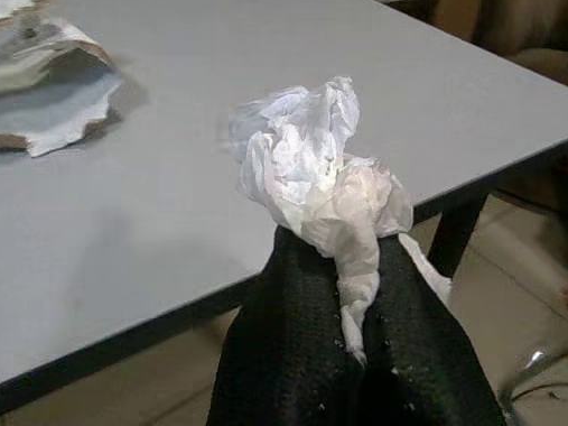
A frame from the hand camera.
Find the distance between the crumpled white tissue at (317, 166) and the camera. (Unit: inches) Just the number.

3

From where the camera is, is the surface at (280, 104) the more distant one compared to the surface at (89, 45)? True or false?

False.

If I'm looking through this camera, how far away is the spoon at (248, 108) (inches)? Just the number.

Not visible.

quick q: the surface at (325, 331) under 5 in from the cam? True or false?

True.

